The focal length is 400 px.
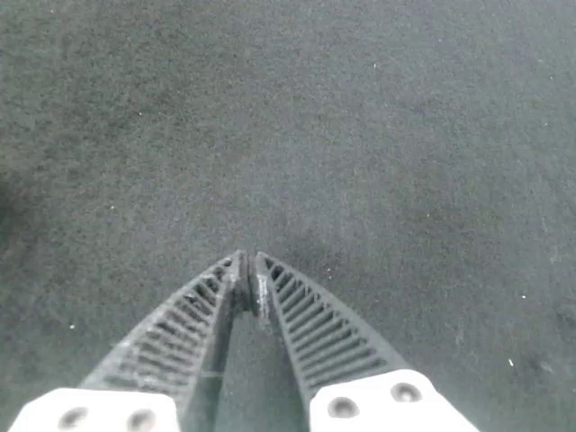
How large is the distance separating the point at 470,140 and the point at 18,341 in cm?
22.2

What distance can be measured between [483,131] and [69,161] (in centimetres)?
20.4

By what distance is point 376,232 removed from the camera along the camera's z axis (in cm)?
18.8

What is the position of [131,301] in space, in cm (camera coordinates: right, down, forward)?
(-6.4, 3.3, 15.7)

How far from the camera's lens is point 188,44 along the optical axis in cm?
20.1

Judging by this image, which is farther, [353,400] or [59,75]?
[59,75]

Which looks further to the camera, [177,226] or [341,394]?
[177,226]

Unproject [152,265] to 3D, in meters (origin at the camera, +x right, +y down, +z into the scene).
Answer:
(-0.058, 0.020, 0.163)

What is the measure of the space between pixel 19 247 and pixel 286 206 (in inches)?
4.18

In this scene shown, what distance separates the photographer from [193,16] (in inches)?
8.10

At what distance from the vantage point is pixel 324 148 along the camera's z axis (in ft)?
0.65

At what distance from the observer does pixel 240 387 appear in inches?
6.03

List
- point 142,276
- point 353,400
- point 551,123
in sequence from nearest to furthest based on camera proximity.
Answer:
point 353,400, point 142,276, point 551,123

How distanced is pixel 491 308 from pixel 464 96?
11.6cm

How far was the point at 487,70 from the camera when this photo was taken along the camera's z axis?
23.7 cm

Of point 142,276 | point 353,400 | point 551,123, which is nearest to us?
point 353,400

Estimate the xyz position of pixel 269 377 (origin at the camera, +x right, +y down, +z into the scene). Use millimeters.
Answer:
(-11, 61, 155)

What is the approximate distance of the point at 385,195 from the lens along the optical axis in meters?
0.20

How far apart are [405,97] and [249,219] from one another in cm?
10.9

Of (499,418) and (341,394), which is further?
(499,418)

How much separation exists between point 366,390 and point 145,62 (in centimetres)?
17.7

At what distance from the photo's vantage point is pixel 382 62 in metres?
0.22

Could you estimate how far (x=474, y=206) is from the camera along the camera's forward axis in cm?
20.4
